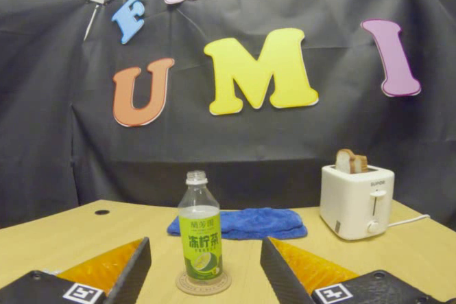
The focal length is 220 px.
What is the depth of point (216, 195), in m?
0.75
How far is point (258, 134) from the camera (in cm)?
69.5
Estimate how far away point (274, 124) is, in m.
0.68
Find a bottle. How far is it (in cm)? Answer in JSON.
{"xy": [197, 208], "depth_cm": 31.0}
